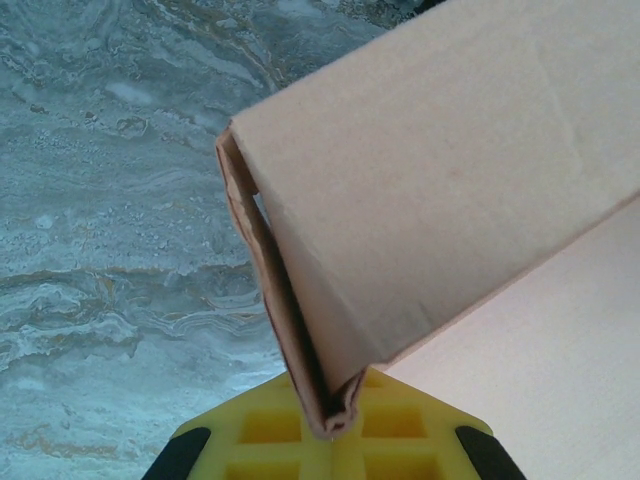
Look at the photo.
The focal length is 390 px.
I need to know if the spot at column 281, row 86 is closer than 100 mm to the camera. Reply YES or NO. NO
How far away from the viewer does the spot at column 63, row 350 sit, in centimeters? I'd say 28.1 cm.
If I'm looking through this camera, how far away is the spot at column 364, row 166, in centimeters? It's roughly 5.3 cm from the lens.
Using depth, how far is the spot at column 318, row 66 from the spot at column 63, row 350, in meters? It comes to 0.299 m.
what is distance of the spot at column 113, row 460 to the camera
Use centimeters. I'd say 28.6 cm.
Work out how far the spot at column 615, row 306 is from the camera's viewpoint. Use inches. I'd say 5.9 in.
